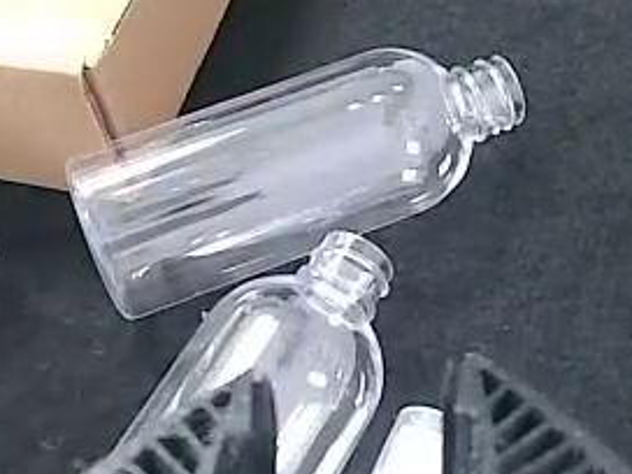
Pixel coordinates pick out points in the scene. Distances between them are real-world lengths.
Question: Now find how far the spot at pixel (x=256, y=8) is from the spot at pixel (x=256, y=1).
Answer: about 0.3 cm

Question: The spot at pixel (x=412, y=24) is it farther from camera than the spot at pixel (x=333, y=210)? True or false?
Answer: true

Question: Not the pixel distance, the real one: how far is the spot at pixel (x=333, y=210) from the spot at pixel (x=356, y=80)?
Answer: about 3.2 cm

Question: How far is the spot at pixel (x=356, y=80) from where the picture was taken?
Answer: about 25.0 cm

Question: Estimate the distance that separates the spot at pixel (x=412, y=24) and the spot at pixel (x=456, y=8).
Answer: about 1.4 cm

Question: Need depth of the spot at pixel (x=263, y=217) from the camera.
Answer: about 24.2 cm

